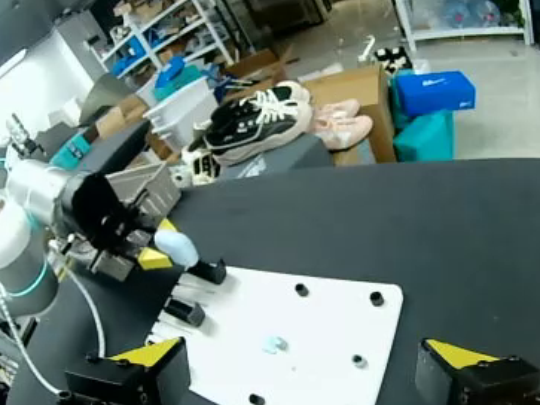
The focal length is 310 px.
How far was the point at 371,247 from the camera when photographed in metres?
0.320

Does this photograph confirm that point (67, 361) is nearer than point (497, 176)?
No

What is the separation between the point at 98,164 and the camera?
1384 mm

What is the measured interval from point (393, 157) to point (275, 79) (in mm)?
1667

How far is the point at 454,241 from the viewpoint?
27.3 cm

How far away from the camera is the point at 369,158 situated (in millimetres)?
1033

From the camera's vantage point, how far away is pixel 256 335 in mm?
301

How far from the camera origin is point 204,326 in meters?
0.341

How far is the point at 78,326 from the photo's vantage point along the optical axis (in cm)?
49.0

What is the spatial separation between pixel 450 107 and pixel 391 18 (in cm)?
306.0

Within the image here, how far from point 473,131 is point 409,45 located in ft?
5.111

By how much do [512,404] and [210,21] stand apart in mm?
3772

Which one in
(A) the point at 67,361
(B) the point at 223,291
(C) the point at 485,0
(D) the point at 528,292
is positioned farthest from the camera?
(C) the point at 485,0

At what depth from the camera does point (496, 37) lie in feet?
6.902

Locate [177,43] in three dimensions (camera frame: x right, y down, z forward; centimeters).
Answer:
(-122.2, -204.5, 356.6)

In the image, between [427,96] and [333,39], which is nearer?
[427,96]

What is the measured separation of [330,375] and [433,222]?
7.53 inches

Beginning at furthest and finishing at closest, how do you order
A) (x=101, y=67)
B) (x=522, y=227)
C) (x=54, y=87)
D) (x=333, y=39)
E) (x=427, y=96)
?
(x=101, y=67)
(x=54, y=87)
(x=333, y=39)
(x=427, y=96)
(x=522, y=227)

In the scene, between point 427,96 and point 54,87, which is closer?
point 427,96

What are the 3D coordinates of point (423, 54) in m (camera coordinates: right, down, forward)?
(1.323, -1.366, 2.350)

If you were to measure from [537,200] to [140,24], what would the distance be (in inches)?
176.60

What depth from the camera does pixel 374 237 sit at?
0.328m

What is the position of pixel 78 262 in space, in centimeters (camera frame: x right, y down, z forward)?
(-49.7, 14.2, 68.8)
